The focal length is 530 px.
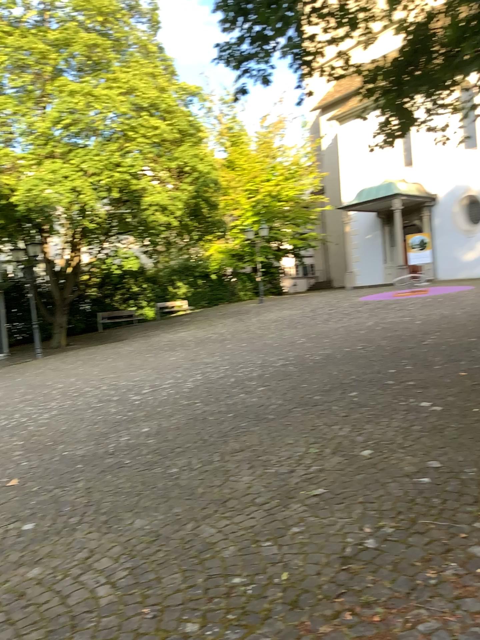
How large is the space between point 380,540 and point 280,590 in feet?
1.95

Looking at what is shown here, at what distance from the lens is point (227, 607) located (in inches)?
87.9

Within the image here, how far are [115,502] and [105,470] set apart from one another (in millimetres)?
711

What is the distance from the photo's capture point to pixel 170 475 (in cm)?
398

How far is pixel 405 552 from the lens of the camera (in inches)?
96.7

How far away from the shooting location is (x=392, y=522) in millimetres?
2746

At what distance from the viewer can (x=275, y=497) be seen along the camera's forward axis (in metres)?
3.30

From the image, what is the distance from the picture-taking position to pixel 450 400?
4.92m

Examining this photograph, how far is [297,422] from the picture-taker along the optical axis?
4852mm

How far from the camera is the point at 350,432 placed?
4359 millimetres

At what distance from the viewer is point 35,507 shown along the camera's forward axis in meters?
3.75

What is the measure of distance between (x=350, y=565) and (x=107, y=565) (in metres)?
1.27

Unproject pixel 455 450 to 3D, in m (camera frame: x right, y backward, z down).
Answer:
(1.49, -3.65, 0.94)

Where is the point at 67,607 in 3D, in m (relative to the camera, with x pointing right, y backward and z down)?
(-0.79, -2.46, 1.36)

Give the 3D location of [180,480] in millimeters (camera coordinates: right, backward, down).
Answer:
(-427, -3850, 1210)
